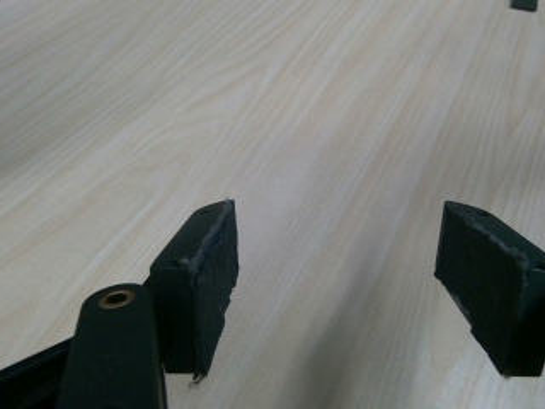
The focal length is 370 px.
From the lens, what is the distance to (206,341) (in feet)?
0.253

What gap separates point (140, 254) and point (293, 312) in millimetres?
79

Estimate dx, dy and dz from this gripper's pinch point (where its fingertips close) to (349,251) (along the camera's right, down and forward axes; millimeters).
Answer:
(17, 15, 63)

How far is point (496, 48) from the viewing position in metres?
0.264

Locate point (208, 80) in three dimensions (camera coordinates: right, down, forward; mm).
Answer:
(-43, -85, 258)

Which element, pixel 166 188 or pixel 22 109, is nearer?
pixel 166 188

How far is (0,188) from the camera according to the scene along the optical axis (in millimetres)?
213

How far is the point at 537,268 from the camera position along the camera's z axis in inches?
2.60

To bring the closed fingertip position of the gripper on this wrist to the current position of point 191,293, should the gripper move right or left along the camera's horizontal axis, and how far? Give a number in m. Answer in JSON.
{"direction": "left", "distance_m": 0.035}

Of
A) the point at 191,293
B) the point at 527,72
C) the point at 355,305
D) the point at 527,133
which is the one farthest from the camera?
the point at 527,72

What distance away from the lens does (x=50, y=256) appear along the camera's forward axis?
186mm

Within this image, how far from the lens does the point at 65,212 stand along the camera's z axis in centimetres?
20.1

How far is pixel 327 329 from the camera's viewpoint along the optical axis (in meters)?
0.154

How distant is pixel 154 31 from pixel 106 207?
0.554ft

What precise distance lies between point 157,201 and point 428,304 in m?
0.143

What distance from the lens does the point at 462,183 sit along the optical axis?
193mm

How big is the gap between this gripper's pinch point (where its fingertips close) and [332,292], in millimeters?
61

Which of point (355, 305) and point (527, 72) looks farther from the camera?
point (527, 72)

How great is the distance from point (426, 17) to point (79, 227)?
0.296m

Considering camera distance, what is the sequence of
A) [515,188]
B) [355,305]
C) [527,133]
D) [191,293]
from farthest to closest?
[527,133]
[515,188]
[355,305]
[191,293]

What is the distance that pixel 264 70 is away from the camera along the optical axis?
0.858 ft

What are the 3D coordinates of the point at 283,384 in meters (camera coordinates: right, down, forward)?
(0.005, 0.070, 0.144)

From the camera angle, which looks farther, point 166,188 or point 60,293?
point 166,188

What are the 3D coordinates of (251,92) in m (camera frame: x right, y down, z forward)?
(-0.013, -0.074, 0.248)

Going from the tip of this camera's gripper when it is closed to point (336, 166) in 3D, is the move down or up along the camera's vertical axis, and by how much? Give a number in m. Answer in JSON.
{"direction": "up", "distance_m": 0.029}

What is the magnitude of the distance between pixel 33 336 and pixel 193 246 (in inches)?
5.00

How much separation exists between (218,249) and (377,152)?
150mm
